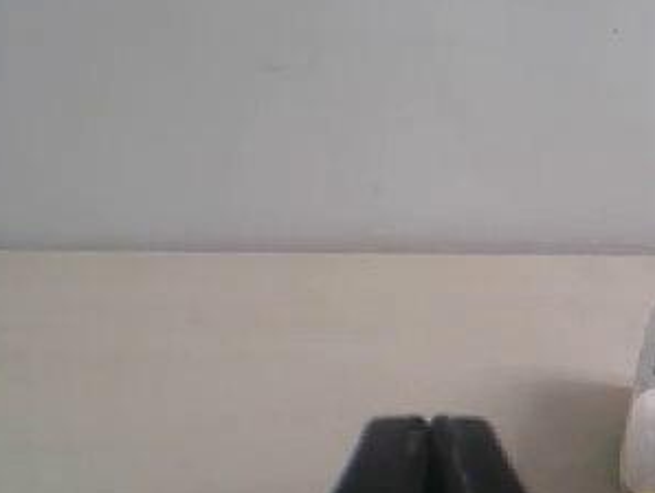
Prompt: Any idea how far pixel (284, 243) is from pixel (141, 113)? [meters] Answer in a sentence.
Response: In the real scene, pixel (284, 243) and pixel (141, 113) are separated by 0.132 metres, point to point.

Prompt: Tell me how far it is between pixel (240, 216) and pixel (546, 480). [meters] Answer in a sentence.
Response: The distance of pixel (240, 216) from pixel (546, 480) is about 0.299 metres.

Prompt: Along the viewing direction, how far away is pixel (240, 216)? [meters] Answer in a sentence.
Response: Pixel (240, 216) appears at a camera distance of 0.730 metres.

